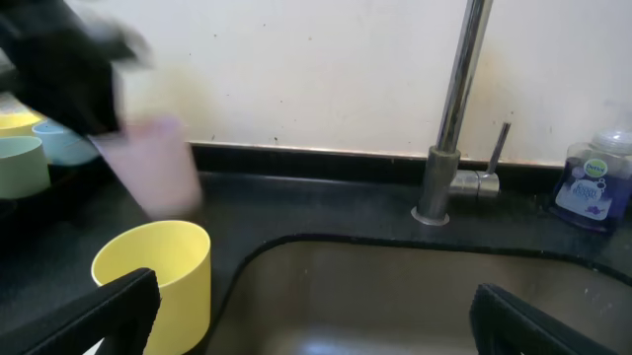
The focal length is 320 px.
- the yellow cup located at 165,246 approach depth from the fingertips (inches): 5.1
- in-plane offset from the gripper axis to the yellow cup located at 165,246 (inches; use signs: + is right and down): (-4.9, 3.8)
